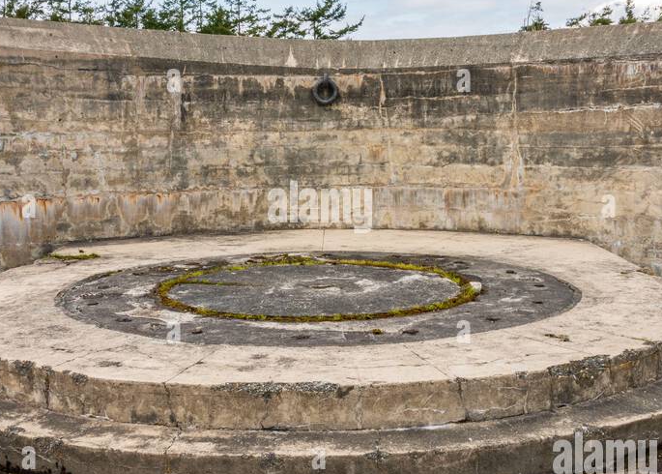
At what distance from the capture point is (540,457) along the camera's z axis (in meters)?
3.90

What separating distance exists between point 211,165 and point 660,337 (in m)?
6.73

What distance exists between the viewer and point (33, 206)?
922 centimetres

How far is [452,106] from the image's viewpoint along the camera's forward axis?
10142 mm

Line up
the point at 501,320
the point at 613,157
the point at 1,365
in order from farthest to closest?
the point at 613,157 → the point at 501,320 → the point at 1,365

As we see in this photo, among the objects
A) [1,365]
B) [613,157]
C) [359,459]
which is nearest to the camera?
[359,459]

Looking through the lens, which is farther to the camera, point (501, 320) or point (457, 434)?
point (501, 320)

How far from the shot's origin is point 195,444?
3818mm

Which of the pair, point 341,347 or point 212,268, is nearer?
point 341,347

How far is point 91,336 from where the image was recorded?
505cm

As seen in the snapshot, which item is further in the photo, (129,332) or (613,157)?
(613,157)

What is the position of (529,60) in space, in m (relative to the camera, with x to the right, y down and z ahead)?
(2.54, -2.26, 9.74)

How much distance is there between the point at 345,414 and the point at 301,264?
12.7 feet

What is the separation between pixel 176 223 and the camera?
10108 mm

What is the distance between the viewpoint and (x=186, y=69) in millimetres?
10020

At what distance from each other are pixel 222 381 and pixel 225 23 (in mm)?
16362

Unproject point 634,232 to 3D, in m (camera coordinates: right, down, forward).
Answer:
(3.73, -0.05, 9.33)

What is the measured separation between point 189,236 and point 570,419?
6689mm

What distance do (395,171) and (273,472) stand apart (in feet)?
23.6

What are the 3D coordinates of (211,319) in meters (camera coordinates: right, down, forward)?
(-0.89, 0.61, 5.55)

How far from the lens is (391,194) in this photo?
413 inches

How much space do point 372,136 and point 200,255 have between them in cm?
338

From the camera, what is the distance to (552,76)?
31.6 ft
